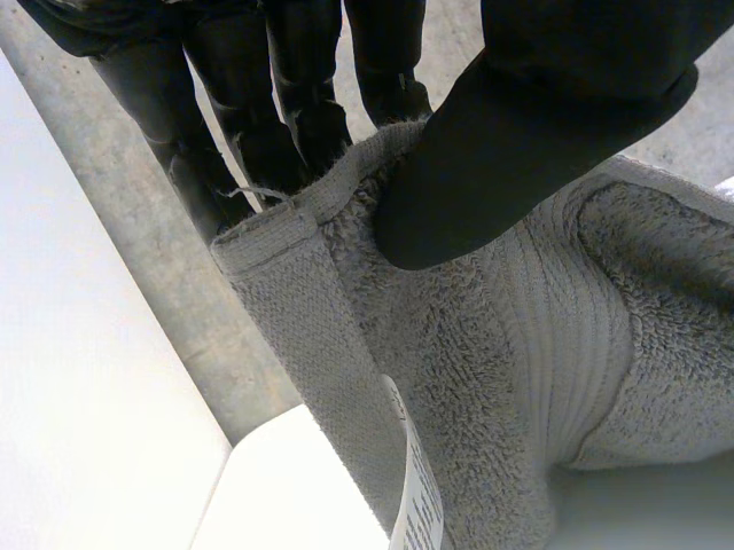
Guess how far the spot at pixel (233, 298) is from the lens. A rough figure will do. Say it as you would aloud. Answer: Six hundred forty millimetres.
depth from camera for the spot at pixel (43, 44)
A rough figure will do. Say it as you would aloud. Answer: Five hundred eighty-two millimetres.
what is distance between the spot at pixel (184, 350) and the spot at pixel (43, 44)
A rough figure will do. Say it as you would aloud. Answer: Four hundred forty-two millimetres.
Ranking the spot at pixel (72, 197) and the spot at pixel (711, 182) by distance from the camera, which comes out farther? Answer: The spot at pixel (711, 182).
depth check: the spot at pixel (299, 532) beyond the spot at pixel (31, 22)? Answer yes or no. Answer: No.
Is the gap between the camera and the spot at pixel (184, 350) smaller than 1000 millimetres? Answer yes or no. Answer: Yes.
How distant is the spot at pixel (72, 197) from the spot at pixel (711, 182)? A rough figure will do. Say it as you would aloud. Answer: Nine hundred ten millimetres.
